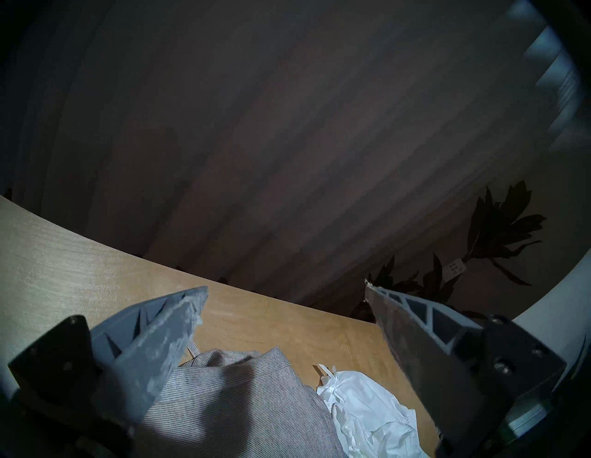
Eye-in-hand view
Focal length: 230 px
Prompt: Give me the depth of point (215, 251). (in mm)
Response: 1042 mm

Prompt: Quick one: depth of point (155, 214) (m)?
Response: 0.838 m

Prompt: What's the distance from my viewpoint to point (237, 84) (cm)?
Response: 58.4 cm

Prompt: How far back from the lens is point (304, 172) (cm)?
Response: 82.2 cm

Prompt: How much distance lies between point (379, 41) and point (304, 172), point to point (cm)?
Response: 46.5 cm

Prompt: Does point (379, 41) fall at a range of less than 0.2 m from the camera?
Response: No

